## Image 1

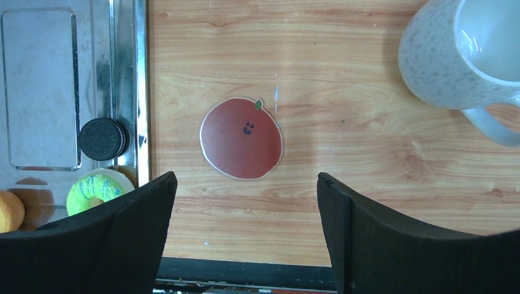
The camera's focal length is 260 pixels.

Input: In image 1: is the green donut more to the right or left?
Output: Left.
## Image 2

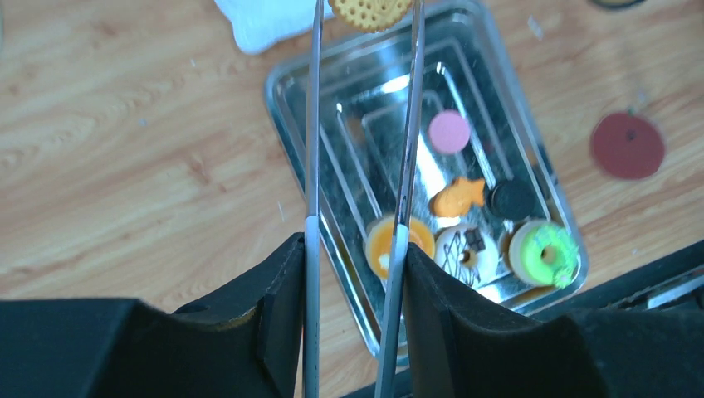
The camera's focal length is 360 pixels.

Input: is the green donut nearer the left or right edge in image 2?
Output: Right.
